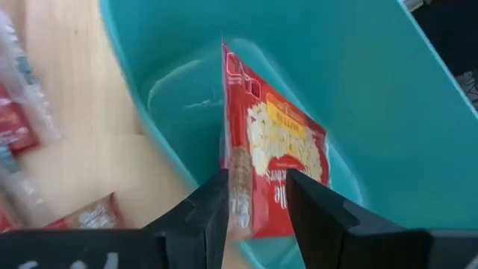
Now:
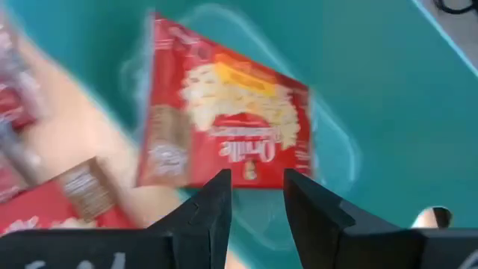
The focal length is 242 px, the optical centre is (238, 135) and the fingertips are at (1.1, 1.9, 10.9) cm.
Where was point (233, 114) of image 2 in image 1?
[280, 157]
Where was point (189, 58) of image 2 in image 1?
[248, 95]
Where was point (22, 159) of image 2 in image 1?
[19, 192]
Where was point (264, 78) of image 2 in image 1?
[297, 120]
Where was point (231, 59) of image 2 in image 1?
[275, 99]
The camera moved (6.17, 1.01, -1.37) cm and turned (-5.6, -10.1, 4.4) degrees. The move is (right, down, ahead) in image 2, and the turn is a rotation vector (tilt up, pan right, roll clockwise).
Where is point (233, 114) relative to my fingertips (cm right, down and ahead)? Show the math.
In image 1: (280, 157)
Lens distortion: small
Without the rotation = (280, 157) rotated by (5.6, 10.1, -4.4) degrees = (326, 129)
Parallax in x = 326 - 233 = 93 px
Pixels from centre = 326 - 238 = 88 px
Depth = (focal length · move right - pixels from centre · move ahead) / parallax = (242 · 6.17 - 88 · (-1.37)) / 93 = (1493.14 - (-120.56)) / 93 = 1613.7 / 93 = 17.4 cm
Right of the camera = (x - centre x) · depth / focal length = (233 - 238) · 17.4 / 242 = -0.4 cm
Down from the camera = (y - centre y) · depth / focal length = (114 - 135) · 17.4 / 242 = -1.5 cm
From the fingertips = (right, down, depth) - fingertips = (-0.4, -1.5, 17.4) - (1.1, 1.9, 10.9) = (-1.5, -3.4, 6.5) cm
Is that point where the fingertips would close? no
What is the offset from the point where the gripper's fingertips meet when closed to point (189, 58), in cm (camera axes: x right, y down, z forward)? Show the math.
In image 1: (248, 95)
Lens distortion: small
Without the rotation = (248, 95) rotated by (5.6, 10.1, -4.4) degrees = (288, 67)
Parallax in x = 288 - 189 = 99 px
Pixels from centre = 288 - 238 = 50 px
Depth = (focal length · move right - pixels from centre · move ahead) / parallax = (242 · 6.17 - 50 · (-1.37)) / 99 = (1493.14 - (-68.5)) / 99 = 1561.64 / 99 = 15.8 cm
Right of the camera = (x - centre x) · depth / focal length = (189 - 238) · 15.8 / 242 = -3.2 cm
Down from the camera = (y - centre y) · depth / focal length = (58 - 135) · 15.8 / 242 = -5.0 cm
From the fingertips = (right, down, depth) - fingertips = (-3.2, -5.0, 15.8) - (1.1, 1.9, 10.9) = (-4.3, -6.9, 4.9) cm
Is that point where the fingertips would close? no
